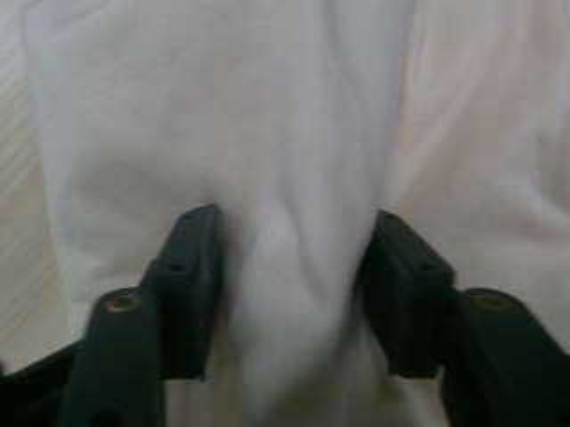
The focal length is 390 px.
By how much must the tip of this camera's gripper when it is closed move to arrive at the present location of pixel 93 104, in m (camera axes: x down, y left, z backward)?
(-0.041, 0.058, 0.000)

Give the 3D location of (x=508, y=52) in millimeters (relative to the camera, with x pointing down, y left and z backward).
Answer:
(-51, -70, -129)

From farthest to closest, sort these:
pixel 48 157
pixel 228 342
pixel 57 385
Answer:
1. pixel 48 157
2. pixel 228 342
3. pixel 57 385

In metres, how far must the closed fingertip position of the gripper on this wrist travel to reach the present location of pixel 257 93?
0.044

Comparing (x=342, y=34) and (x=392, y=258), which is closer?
(x=392, y=258)

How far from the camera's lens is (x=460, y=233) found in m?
0.103

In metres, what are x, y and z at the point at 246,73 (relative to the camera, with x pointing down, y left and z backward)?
(-0.044, 0.012, -0.120)

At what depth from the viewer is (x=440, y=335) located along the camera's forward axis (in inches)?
2.98

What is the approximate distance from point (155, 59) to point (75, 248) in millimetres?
66

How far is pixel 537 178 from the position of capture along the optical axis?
10.8cm

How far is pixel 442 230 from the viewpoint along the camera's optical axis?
0.104m

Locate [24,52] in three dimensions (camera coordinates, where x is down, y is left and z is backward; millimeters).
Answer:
(-62, 101, -139)

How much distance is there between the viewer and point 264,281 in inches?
3.64

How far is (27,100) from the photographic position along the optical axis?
0.133 meters

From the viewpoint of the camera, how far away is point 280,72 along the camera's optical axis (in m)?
0.117

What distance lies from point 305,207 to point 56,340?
81mm

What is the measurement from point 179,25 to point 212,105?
1.43 inches

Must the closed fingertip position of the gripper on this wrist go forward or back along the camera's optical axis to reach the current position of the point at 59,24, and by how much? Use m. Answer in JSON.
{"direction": "forward", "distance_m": 0.020}

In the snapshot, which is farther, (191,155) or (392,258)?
(191,155)

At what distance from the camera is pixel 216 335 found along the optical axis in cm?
9.2

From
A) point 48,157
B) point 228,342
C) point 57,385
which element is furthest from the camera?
point 48,157

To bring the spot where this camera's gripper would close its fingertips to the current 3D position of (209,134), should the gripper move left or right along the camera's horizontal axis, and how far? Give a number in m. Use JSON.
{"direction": "left", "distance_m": 0.021}

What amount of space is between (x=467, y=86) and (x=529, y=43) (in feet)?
0.094

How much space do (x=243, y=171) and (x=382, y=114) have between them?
1.71 inches

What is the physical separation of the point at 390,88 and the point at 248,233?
62 millimetres

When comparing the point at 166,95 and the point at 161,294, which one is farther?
the point at 166,95

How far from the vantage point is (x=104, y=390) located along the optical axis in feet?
0.164
